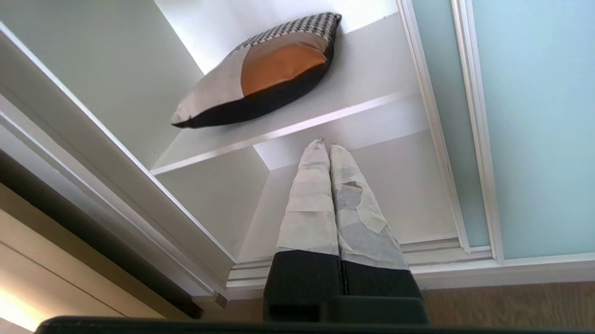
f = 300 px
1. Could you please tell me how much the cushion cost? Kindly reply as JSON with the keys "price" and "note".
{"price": null, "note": "The price can't be determined from the photo."}
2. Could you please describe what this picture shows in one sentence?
A gripper with its fingers wrapped in whitish tape points towards a white cabinet, where a cushion in several colours lies on a shelf beside pale blue-green panels.
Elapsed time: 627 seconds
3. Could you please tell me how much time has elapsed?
The elapsed time is 627 seconds.
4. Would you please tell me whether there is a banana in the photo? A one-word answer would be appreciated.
No
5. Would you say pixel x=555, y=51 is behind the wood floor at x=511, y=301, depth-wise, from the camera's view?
No.
